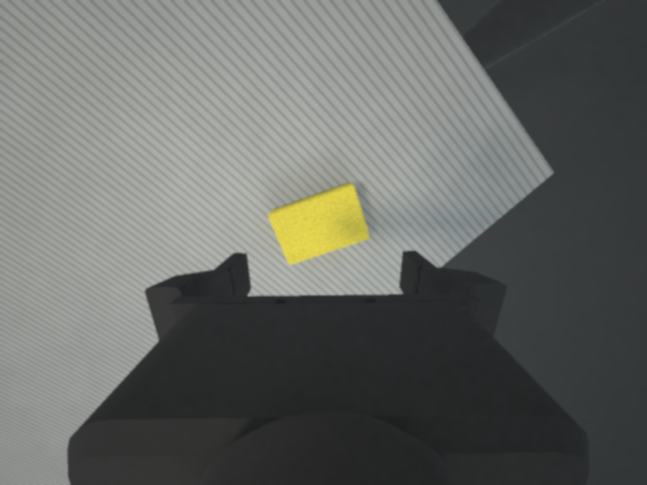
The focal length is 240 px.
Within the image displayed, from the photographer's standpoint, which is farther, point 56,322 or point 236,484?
point 56,322

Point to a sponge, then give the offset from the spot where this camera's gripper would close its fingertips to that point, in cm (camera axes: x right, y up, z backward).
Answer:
[319,223], offset (-0.5, 3.8, -13.2)

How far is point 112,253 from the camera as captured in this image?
31.3 centimetres

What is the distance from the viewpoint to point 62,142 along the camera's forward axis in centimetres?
27.1

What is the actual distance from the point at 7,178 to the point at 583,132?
5.999 feet

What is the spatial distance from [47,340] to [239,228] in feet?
1.139

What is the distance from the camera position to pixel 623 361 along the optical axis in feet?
5.007

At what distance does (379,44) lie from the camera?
24.9cm

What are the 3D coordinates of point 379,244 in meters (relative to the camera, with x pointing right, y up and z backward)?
(0.075, -0.002, -0.317)

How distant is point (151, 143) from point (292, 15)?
20.7cm

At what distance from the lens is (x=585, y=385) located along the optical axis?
62.38 inches

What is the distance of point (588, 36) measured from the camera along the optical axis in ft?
3.213

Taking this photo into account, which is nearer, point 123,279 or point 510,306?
point 123,279

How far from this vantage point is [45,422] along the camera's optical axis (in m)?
0.404

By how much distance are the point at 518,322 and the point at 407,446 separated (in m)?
1.852

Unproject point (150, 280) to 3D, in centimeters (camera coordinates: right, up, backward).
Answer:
(-23.9, -5.2, -32.6)

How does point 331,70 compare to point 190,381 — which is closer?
point 190,381

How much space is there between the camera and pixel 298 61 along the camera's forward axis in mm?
252
